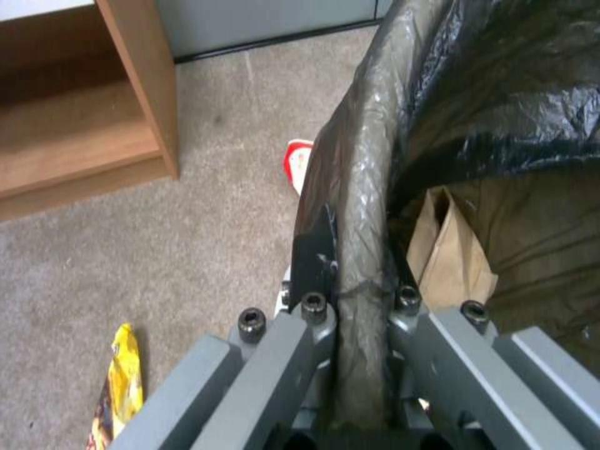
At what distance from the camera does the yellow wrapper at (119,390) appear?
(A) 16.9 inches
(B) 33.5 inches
(A) 16.9 inches
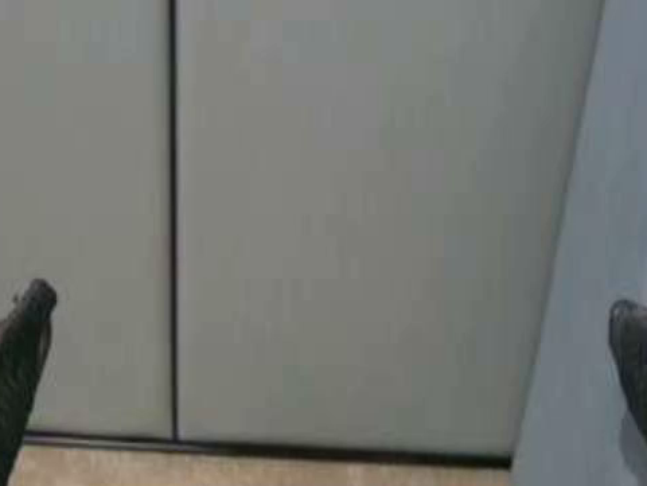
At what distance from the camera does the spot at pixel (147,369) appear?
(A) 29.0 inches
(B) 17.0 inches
(A) 29.0 inches
